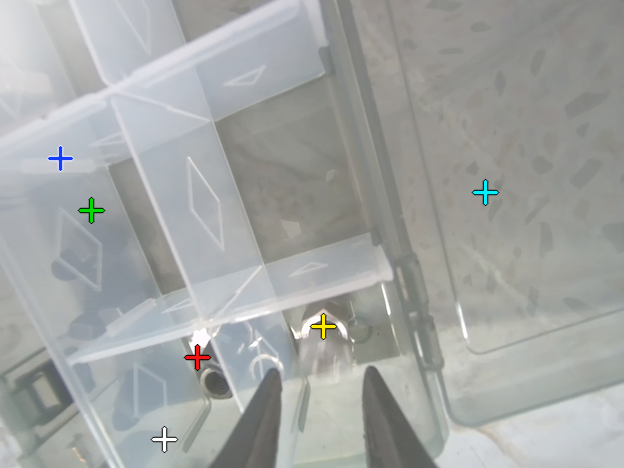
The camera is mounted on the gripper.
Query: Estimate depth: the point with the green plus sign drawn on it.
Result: 0.129 metres
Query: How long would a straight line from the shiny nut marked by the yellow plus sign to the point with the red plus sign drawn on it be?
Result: 0.082 metres
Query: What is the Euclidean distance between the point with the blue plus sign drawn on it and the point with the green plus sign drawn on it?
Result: 0.025 metres
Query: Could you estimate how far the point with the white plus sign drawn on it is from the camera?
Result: 0.132 metres
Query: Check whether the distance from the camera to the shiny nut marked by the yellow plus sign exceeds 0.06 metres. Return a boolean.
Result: True
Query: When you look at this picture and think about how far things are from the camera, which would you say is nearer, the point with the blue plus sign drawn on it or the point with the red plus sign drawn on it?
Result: The point with the blue plus sign drawn on it
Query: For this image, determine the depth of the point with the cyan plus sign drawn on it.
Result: 0.119 metres
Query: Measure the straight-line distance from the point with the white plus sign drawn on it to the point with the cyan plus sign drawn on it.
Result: 0.190 metres
